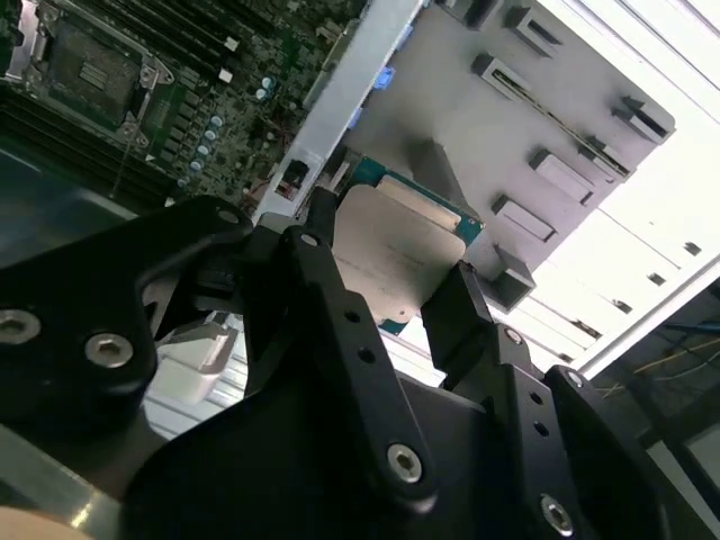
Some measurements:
Depth to the spot at pixel <576, 98>, please.
around 0.337 m
Say the depth of the cpu near <397, 250>.
around 0.141 m
Determine whether the spot at pixel <665, 380> is located at a distance greater than 0.77 m from the camera.
yes
